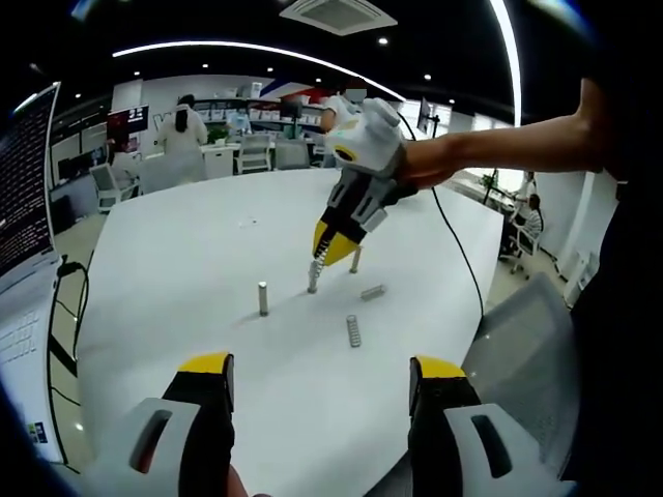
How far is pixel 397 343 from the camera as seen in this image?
30.2cm

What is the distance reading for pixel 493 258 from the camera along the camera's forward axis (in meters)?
0.618

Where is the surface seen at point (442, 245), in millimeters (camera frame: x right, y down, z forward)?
(365, -40, 619)

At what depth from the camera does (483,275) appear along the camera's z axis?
0.501 m

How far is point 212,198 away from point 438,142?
0.762 m

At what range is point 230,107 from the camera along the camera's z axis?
4109mm

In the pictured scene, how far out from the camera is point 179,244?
0.440 m

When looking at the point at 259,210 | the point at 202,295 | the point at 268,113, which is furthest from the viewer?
the point at 268,113

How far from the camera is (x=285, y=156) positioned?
2.428m

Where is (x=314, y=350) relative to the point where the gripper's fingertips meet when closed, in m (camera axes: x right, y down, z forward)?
(-0.020, 0.066, 0.162)

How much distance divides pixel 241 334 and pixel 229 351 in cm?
3.3

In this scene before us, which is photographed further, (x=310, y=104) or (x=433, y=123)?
(x=310, y=104)

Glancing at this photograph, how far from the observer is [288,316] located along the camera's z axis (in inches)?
12.71

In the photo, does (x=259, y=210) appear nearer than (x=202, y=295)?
No

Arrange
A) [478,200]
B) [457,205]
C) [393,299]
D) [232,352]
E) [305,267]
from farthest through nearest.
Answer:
[478,200] > [457,205] > [305,267] > [393,299] > [232,352]

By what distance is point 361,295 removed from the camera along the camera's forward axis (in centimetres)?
38.2

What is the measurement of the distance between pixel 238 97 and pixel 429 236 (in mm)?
5784

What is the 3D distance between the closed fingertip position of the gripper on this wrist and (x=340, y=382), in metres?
0.157

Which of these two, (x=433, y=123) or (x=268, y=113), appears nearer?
(x=433, y=123)

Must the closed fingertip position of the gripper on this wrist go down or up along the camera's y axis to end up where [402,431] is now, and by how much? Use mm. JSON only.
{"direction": "down", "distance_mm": 143}

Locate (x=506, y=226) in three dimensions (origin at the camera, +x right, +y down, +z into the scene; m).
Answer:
(2.498, -0.449, 2.269)

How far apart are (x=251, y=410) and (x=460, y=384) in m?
0.219

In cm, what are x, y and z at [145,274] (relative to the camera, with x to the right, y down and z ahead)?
(-36.9, 3.4, 33.4)

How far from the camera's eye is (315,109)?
511.1 centimetres

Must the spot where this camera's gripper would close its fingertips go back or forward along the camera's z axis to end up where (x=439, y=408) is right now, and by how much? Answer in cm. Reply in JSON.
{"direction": "back", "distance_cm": 5.8}

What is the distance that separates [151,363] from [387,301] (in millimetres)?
395

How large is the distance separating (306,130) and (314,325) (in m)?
6.284
